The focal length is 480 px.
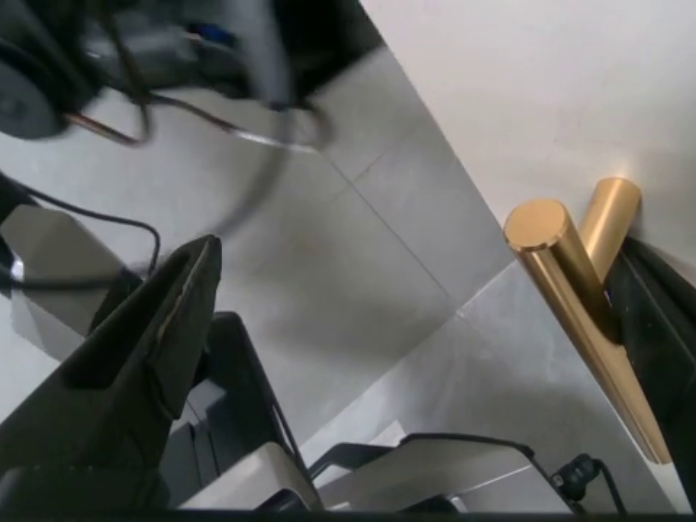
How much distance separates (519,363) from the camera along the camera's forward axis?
760 mm

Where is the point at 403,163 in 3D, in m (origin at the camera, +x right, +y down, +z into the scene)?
(0.082, -0.144, 0.693)

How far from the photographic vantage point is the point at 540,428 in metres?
0.675

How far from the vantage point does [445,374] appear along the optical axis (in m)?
0.839

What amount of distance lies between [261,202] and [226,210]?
51mm

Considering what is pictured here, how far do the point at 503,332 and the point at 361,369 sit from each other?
287 millimetres

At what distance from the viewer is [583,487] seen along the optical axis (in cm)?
57.1

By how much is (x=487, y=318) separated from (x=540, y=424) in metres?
0.223

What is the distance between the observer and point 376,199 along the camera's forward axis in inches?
28.34

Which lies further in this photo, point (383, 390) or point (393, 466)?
point (383, 390)

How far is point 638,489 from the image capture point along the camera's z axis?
22.23 inches

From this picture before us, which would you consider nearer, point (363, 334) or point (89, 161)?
point (89, 161)

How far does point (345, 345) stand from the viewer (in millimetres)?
893

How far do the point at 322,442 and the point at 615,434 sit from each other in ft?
1.838

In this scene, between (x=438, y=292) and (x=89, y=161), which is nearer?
(x=89, y=161)

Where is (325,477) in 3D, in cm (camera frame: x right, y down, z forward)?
(-3.3, 31.8, 69.5)

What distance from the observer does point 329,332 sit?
2.839ft

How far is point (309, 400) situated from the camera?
0.966 m

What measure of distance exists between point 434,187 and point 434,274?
172 mm

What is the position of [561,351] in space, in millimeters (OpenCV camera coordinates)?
(340, 144, 738)

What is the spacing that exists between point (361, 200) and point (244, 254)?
0.198m
